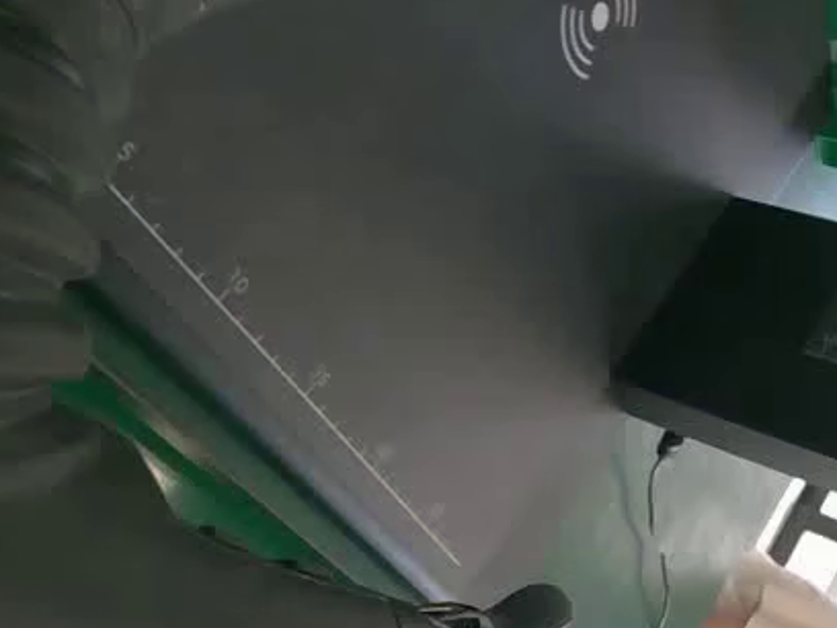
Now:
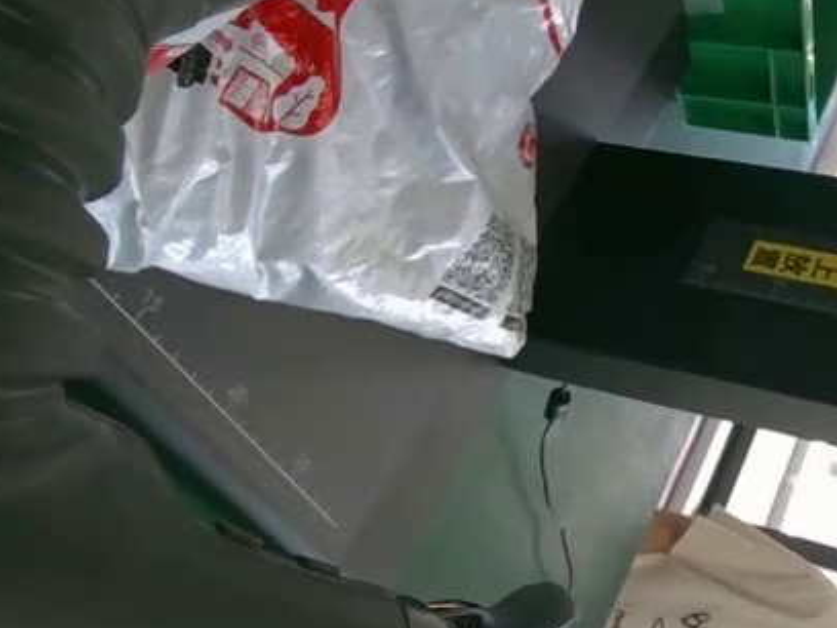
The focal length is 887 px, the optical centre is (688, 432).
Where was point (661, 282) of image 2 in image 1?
[782, 349]
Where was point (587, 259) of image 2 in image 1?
[713, 318]
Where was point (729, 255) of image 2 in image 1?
out of view
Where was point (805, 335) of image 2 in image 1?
out of view
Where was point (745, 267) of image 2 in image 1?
out of view
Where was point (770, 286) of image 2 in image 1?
out of view
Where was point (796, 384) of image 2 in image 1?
out of view
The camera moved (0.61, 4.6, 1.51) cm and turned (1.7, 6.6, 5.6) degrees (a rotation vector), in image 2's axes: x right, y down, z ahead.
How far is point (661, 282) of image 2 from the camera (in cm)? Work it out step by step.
Match in image 1: (782, 349)
Lens distortion: small
Without the rotation = (782, 349) rotated by (-1.7, -6.6, -5.6) degrees = (672, 372)
Disparity in y = 372 - 282 = 90 px
Pixels from centre = 372 - 432 = -60 px
Depth = (focal length * move down - pixels from centre * move ahead) / disparity = (887 * 4.6 - (-60) * 1.51) / 90 = (4080.2 - (-90.6)) / 90 = 4170.8 / 90 = 46.3 cm
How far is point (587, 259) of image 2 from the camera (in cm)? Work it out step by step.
Match in image 1: (713, 318)
Lens distortion: small
Without the rotation = (713, 318) rotated by (-1.7, -6.6, -5.6) degrees = (601, 347)
Disparity in y = 347 - 259 = 88 px
Pixels from centre = 347 - 432 = -85 px
Depth = (focal length * move down - pixels from centre * move ahead) / disparity = (887 * 4.6 - (-85) * 1.51) / 88 = (4080.2 - (-128.35)) / 88 = 4208.55 / 88 = 47.8 cm
